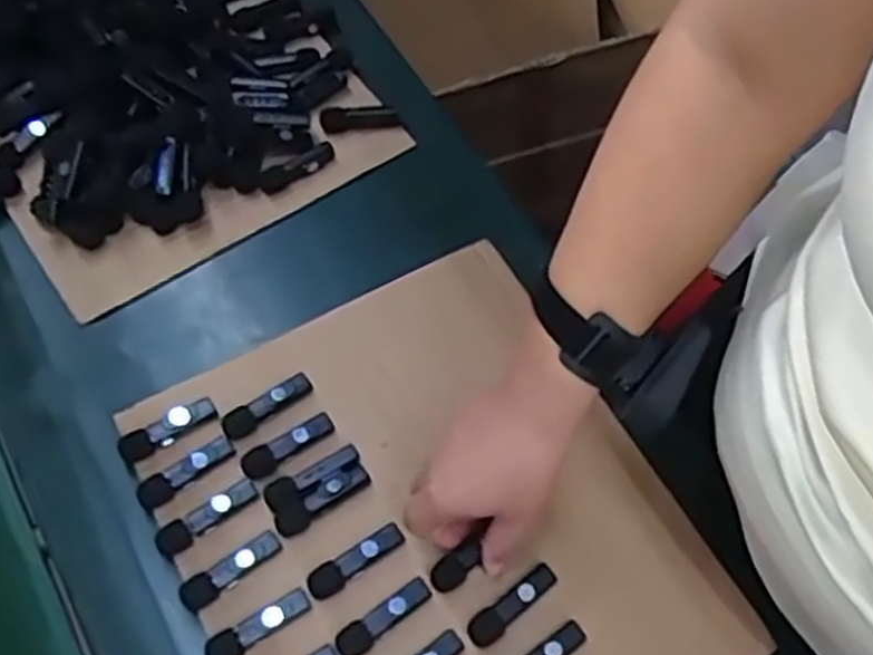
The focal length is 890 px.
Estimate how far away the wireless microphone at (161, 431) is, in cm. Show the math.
Opposite edges: (120, 455), (212, 401)
Actual size parallel to the image plane ≈ 7.1 cm
Apparent size = √((212 - 120)² + (455 - 401)²) = 107 px
Distance from the camera = focal length · actual size / apparent size = 890 · 7.1 / 107 = 59.1 cm
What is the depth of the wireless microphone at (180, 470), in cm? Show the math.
Opposite edges: (139, 501), (232, 442)
Actual size parallel to the image plane ≈ 7.2 cm
Apparent size = √((232 - 139)² + (501 - 442)²) = 110 px
Distance from the camera = focal length · actual size / apparent size = 890 · 7.2 / 110 = 58.3 cm
